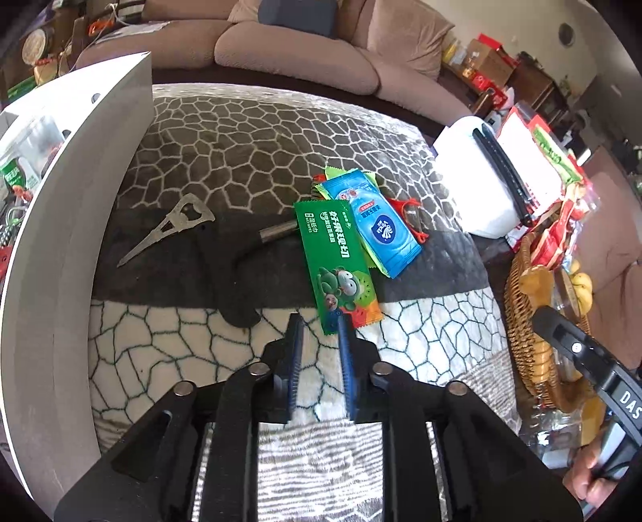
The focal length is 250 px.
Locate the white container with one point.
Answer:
(80, 209)

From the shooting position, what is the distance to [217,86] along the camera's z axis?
0.33 m

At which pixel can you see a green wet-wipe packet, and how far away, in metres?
[335, 260], 0.221 metres

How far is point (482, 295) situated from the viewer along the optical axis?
29.0cm

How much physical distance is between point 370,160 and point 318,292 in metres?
0.23

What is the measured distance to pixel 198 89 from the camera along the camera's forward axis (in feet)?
1.01

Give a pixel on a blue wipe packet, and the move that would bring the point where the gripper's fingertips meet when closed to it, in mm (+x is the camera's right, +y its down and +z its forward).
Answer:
(379, 225), offset (64, -70, 128)

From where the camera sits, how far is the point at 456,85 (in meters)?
1.03

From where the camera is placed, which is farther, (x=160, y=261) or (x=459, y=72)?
(x=459, y=72)

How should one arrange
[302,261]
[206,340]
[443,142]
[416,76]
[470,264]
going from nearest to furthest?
[206,340] < [302,261] < [470,264] < [443,142] < [416,76]

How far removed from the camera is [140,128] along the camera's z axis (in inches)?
7.83

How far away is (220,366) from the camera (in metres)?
0.16

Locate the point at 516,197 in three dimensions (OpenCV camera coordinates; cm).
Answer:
(27.9, -8.6, 26.0)

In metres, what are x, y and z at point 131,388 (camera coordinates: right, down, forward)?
(-0.136, 0.093, 0.122)

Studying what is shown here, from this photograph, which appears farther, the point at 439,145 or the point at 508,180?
the point at 439,145

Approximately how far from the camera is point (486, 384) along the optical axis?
221 mm

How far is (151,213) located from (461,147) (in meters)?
0.45

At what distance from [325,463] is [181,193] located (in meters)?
0.27

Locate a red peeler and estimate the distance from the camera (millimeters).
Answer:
[399,208], 302 millimeters

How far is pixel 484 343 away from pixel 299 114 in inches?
16.76

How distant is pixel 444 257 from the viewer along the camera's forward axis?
29.4cm

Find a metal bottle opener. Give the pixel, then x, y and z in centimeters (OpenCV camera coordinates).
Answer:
[172, 225], at (-13.2, -3.0, 19.2)
